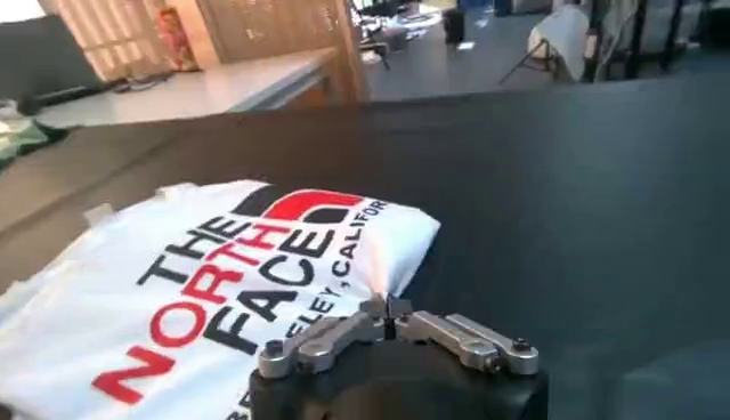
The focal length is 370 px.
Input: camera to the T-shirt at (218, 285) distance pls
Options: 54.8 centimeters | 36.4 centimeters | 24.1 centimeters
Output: 24.1 centimeters
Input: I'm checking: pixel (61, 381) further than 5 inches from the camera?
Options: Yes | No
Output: Yes
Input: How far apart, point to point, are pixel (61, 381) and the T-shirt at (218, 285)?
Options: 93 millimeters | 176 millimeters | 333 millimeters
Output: 93 millimeters
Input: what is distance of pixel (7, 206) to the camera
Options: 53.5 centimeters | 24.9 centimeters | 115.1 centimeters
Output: 53.5 centimeters
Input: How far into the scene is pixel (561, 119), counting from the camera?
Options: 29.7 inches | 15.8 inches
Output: 15.8 inches
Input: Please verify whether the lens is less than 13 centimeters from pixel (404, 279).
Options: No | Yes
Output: No
